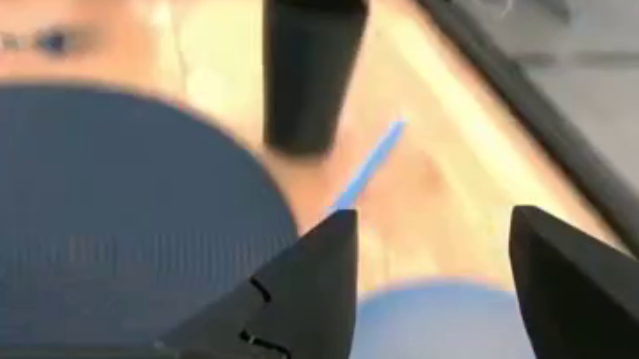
- Point (190, 122): how much farther than point (220, 247) in inches? Return JSON.
- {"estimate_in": 3.5}
- Point (203, 41): how much farther than point (190, 252) in inches? Return JSON.
- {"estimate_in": 7.7}
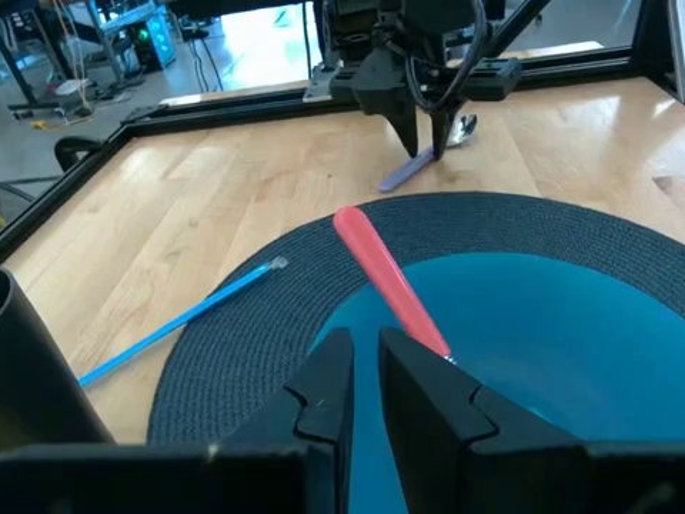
- Point (136, 83): how much farther than point (501, 414) in inches? Return JSON.
- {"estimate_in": 168.2}
- Point (44, 104): how much farther than point (677, 214) in inches? Return JSON.
- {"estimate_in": 142.0}
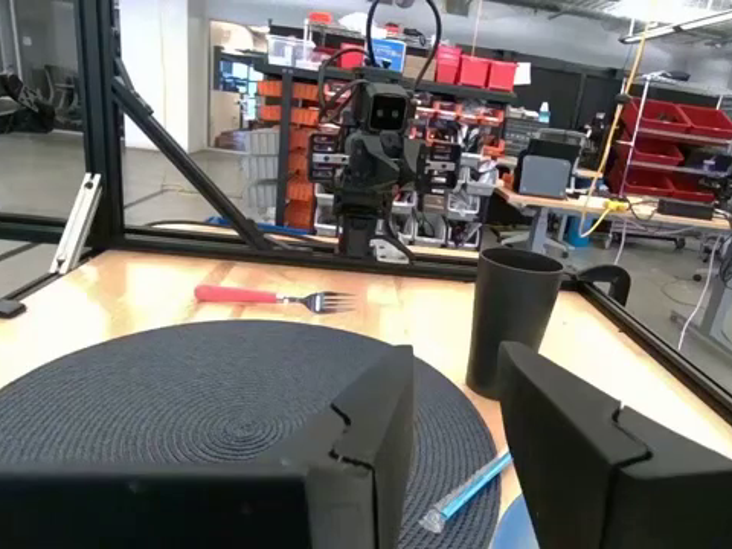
- Point (12, 295): how much farther than point (134, 423) in inches? Return JSON.
- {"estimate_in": 7.6}
- Point (202, 139): how much farther than point (484, 159) in inches? Return JSON.
- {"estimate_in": 119.6}
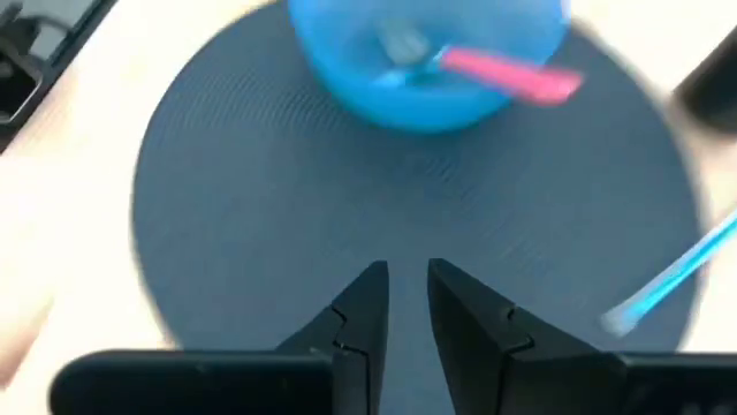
- Point (369, 23): how much farther than point (361, 90) in inches? Return JSON.
- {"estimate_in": 3.5}
